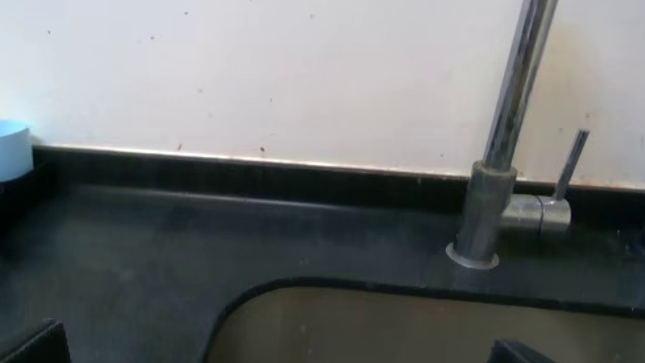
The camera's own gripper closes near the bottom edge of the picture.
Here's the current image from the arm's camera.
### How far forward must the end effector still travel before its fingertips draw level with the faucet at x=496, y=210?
24.9 centimetres

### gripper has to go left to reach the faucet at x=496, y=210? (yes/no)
no

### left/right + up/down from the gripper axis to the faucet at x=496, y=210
right: 18.1 centimetres, down: 10.2 centimetres

